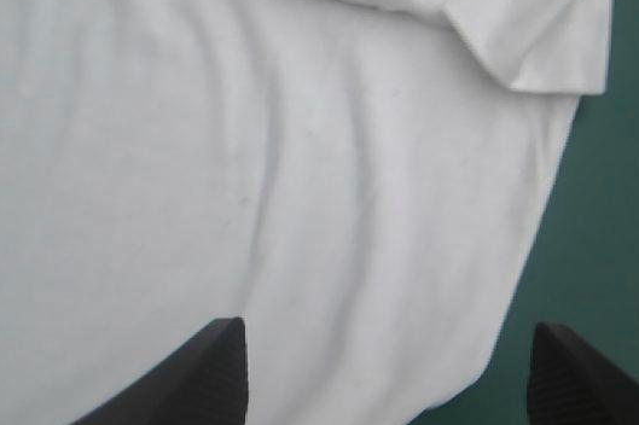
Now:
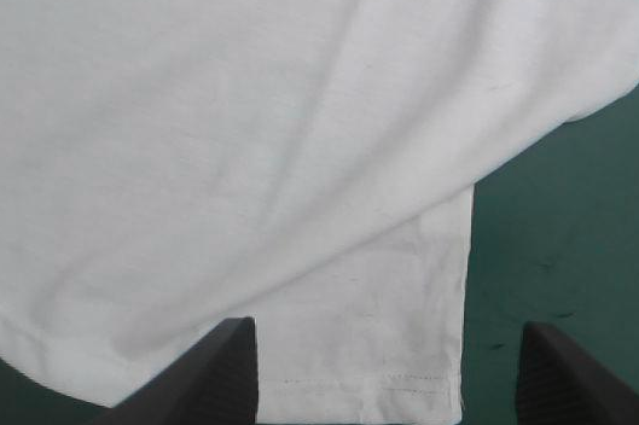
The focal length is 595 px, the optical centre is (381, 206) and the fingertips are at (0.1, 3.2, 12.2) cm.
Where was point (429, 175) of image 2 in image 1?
out of view
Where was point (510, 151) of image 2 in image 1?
out of view
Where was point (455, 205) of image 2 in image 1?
out of view
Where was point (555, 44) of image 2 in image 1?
[406, 344]
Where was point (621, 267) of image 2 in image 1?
out of view
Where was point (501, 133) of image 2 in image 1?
[369, 423]
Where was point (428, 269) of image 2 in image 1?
out of view
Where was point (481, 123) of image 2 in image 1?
[352, 414]
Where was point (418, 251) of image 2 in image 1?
out of view
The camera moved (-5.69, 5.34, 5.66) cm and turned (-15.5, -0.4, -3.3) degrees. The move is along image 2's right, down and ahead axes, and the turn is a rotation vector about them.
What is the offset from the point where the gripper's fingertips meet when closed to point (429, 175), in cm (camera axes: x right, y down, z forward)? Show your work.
In image 1: out of view, so can't triangulate
Estimated depth ≈ 25.0 cm
Right of the camera = (x - centre x) · depth / focal length = (429 - 381) · 25.0 / 595 = 2.0 cm
Down from the camera = (y - centre y) · depth / focal length = (175 - 206) · 25.0 / 595 = -1.3 cm
From the fingertips = (right, down, depth) - fingertips = (2.0, -1.3, 25.0) - (0.1, 3.2, 12.2) = (1.9, -4.5, 12.8) cm
If I closed now, would that point be between the fingertips? no
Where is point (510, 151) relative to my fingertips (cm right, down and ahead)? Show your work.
In image 1: out of view, so can't triangulate
Estimated depth ≈ 24.5 cm
Right of the camera = (x - centre x) · depth / focal length = (510 - 381) · 24.5 / 595 = 5.3 cm
Down from the camera = (y - centre y) · depth / focal length = (151 - 206) · 24.5 / 595 = -2.3 cm
From the fingertips = (right, down, depth) - fingertips = (5.3, -2.3, 24.5) - (0.1, 3.2, 12.2) = (5.2, -5.5, 12.3) cm
If I closed now, would that point be between the fingertips? no
